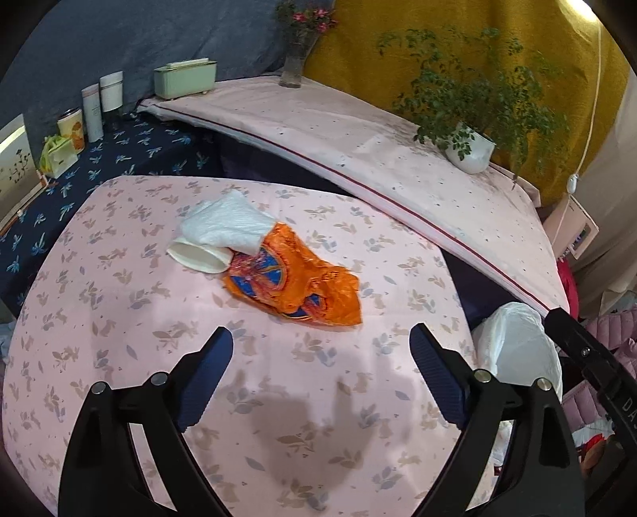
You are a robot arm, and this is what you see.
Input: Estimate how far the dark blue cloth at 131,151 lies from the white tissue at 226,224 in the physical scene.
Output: About 50.1 cm, straight-line.
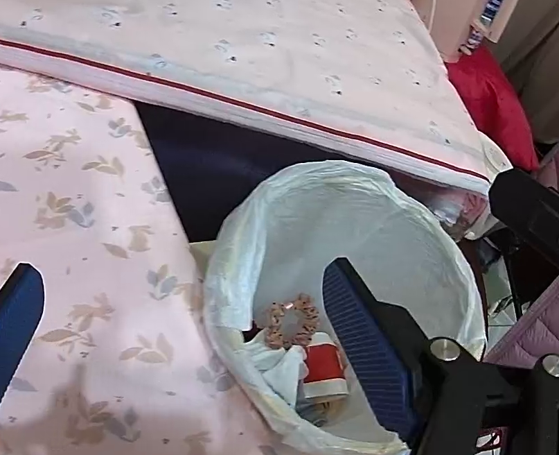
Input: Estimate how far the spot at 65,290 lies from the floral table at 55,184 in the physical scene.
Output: About 9.2 cm, straight-line.
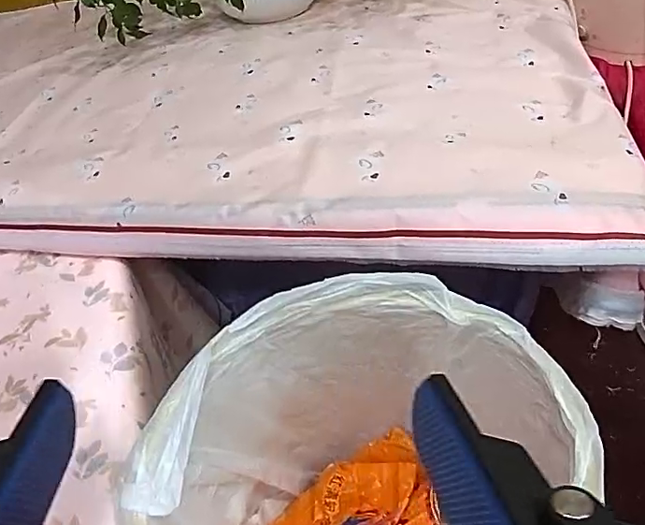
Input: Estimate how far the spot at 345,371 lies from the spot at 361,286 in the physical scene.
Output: About 7.4 cm, straight-line.
